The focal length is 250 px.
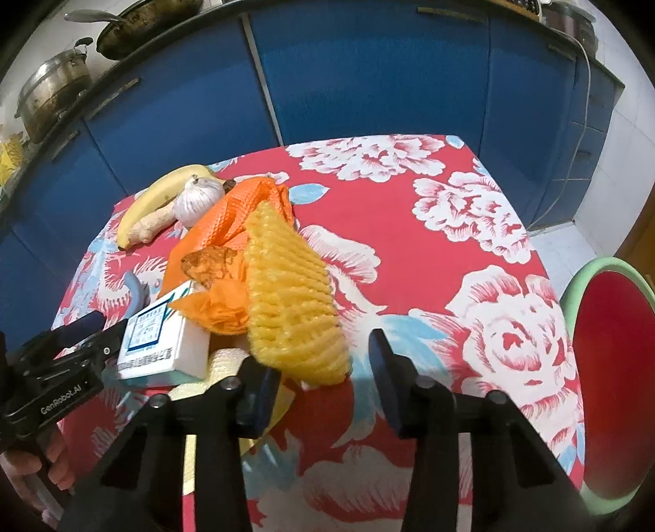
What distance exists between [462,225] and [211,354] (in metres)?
0.19

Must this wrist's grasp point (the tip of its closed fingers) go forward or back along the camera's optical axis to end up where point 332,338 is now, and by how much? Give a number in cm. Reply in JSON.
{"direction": "back", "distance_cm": 2.0}

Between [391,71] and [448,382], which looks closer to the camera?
[448,382]

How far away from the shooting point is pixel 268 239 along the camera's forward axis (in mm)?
108

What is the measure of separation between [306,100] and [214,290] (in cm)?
41.0

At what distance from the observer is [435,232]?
16.6 centimetres

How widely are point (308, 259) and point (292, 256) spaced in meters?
0.01

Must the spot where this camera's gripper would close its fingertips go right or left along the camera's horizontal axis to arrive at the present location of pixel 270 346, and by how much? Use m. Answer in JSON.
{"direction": "left", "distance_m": 0.021}

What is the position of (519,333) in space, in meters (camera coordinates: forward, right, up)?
(0.110, 0.112, -0.036)

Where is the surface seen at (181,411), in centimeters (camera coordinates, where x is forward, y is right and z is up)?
(6.6, -4.9, -4.8)

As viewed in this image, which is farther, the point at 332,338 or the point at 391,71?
the point at 391,71

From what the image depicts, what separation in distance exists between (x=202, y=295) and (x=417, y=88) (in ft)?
1.65

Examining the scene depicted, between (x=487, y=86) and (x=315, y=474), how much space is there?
660 millimetres

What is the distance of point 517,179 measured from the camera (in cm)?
55.5

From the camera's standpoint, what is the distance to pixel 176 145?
15.12 inches

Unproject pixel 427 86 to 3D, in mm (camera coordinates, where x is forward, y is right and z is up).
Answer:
(359, 197, 358)

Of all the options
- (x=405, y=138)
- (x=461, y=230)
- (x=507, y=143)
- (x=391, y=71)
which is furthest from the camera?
(x=507, y=143)

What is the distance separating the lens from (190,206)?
7.86 inches

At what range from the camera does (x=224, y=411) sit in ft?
0.20

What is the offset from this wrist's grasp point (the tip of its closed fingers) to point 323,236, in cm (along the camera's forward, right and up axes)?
(5.1, -0.3, 6.2)

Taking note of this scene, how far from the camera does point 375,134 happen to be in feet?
1.45

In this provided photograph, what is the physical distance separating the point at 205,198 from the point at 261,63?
0.30 metres

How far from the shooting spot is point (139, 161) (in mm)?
381

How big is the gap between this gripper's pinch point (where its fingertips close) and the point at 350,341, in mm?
12

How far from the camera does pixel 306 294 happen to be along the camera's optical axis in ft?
0.36

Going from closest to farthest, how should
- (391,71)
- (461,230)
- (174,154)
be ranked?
(461,230)
(391,71)
(174,154)

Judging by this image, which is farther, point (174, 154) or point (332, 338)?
point (174, 154)
